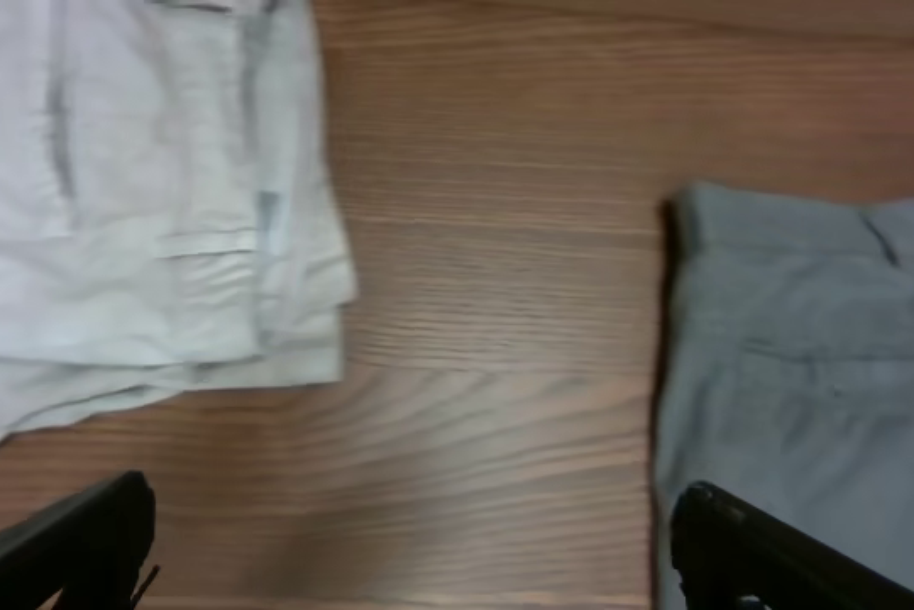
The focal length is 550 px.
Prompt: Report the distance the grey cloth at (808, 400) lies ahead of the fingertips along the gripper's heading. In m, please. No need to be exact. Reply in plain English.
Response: Ignoring sideways offset, the grey cloth at (808, 400) is ahead of the fingertips along the gripper's pointing direction by 0.20 metres.

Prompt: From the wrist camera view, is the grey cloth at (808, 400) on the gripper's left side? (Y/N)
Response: N.

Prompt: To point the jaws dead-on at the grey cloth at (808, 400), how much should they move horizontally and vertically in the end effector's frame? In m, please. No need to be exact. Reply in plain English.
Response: The sideways and vertical offset from the gripper's axis to the grey cloth at (808, 400) is 0.24 metres to the right and 0.13 metres down.

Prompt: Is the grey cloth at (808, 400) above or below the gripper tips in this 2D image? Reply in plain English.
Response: The grey cloth at (808, 400) appears above the gripper tips in the 2D image.

